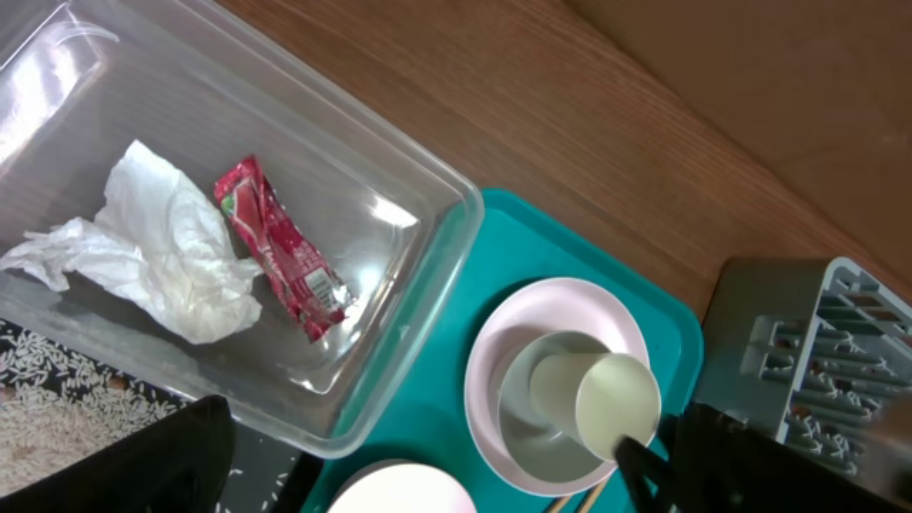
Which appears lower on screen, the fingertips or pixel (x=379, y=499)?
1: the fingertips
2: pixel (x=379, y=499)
2
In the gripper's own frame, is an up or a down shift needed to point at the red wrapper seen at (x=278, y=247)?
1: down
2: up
1
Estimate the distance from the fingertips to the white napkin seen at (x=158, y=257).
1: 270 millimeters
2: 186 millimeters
1
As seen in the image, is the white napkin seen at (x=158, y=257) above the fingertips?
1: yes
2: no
1
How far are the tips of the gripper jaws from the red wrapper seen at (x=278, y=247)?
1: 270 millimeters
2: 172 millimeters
1
